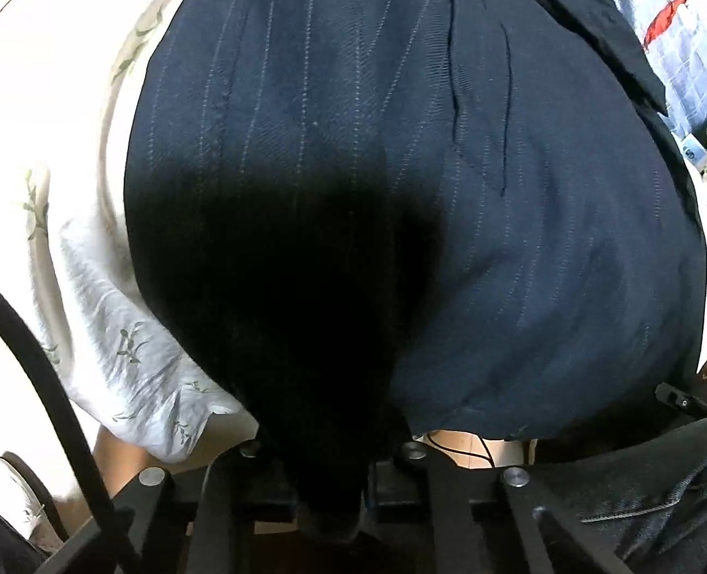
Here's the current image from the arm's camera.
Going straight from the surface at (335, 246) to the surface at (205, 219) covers 2.8 centimeters.
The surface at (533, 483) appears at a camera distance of 6.2 centimeters.
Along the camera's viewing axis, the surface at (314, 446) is 7.7 centimeters out.
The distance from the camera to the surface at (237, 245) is 6.6 centimeters.
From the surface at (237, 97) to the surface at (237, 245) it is 3.1 centimeters.
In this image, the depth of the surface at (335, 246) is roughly 6.8 centimeters.
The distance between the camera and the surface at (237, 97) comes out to 5.6 centimeters.
